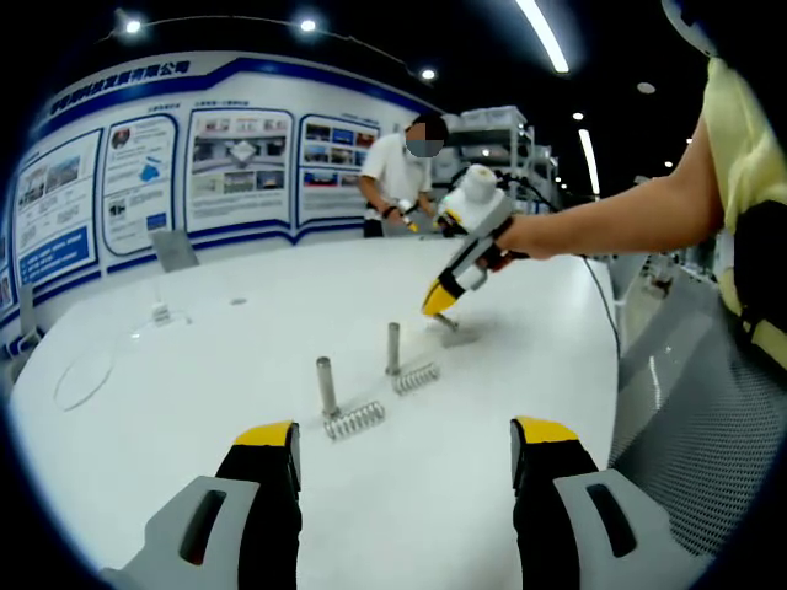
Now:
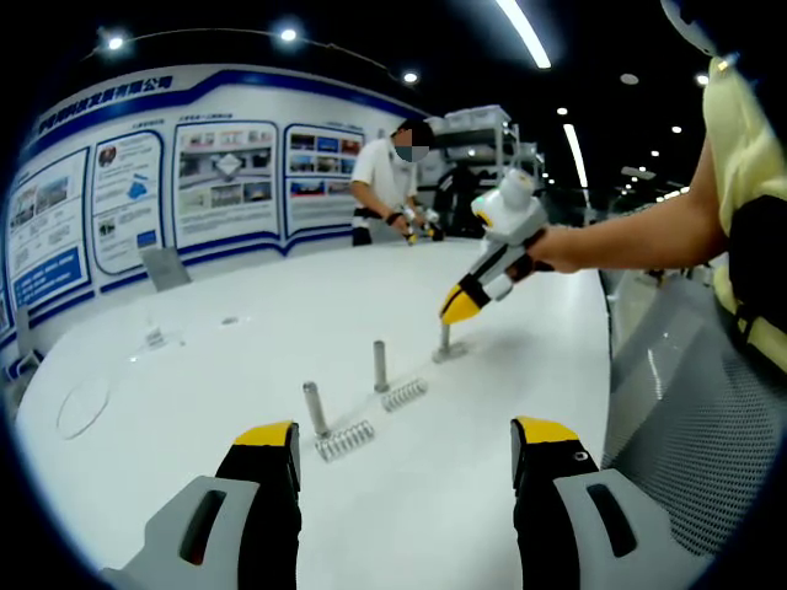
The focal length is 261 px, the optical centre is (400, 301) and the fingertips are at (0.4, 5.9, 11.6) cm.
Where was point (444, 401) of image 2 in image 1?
[456, 387]
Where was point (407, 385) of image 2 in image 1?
[419, 369]
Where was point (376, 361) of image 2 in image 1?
[390, 343]
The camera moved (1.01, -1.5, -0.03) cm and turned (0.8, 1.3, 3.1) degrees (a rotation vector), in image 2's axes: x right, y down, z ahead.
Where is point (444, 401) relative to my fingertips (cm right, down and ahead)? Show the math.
Match in image 1: (456, 387)
Lens distortion: too large to triangulate
Depth ≈ 25.5 cm
Right of the camera ≈ 4.6 cm
Down from the camera ≈ 10.4 cm
Offset = (right, down, depth) - fingertips = (4.6, 10.4, 25.5) - (0.4, 5.9, 11.6) = (4.2, 4.5, 13.9) cm
Is that point where the fingertips would close? no
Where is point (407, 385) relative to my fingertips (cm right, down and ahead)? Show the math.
Match in image 1: (419, 369)
Lens distortion: too large to triangulate
Depth ≈ 27.0 cm
Right of the camera ≈ 0.8 cm
Down from the camera ≈ 9.0 cm
Offset = (right, down, depth) - fingertips = (0.8, 9.0, 27.0) - (0.4, 5.9, 11.6) = (0.4, 3.1, 15.4) cm
Is that point where the fingertips would close? no
